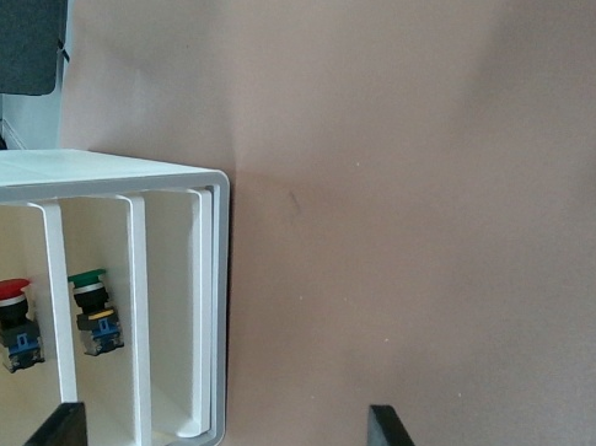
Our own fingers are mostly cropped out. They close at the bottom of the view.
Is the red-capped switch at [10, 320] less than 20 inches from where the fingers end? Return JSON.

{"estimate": true}

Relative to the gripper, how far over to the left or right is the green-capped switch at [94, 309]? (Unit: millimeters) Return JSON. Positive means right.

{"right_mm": -142}

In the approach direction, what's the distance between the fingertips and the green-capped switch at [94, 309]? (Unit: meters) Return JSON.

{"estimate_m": 0.278}

